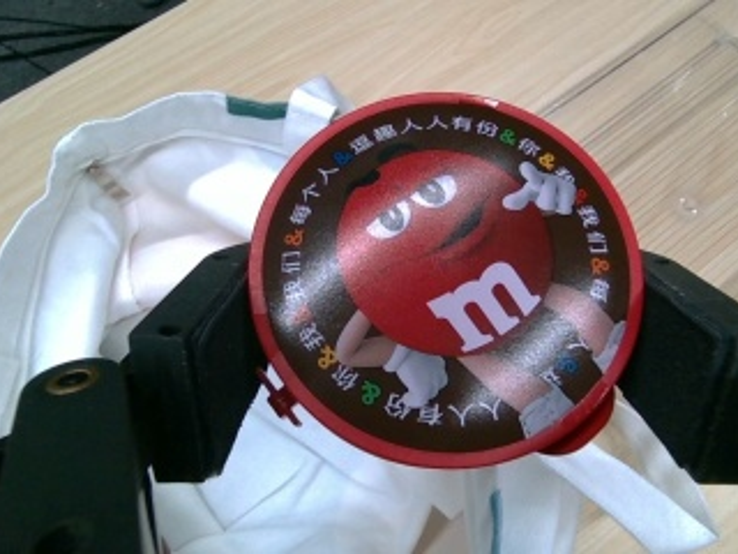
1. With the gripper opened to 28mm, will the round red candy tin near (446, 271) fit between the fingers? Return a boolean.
False
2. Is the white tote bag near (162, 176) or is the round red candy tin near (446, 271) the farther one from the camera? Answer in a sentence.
Looking at the white tote bag near (162, 176) and the round red candy tin near (446, 271), the one further back is the white tote bag.
